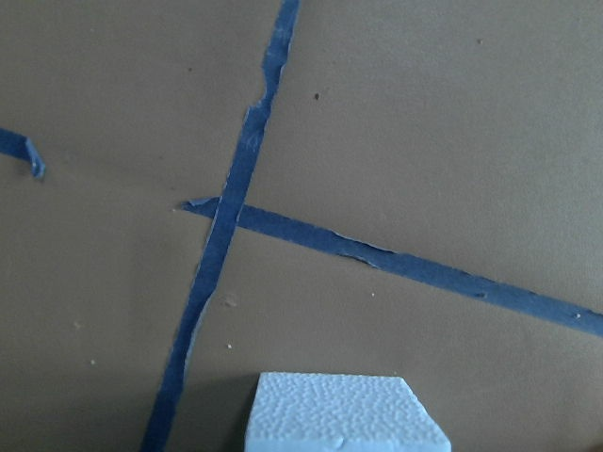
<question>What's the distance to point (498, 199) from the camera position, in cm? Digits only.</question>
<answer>18.5</answer>
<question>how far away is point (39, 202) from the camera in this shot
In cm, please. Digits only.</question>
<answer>18.3</answer>
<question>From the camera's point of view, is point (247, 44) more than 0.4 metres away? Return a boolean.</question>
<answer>False</answer>
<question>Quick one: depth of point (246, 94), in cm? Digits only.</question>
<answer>18.4</answer>
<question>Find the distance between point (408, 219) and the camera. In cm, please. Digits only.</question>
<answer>18.4</answer>
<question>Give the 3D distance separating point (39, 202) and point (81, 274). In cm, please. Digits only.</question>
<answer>3.5</answer>
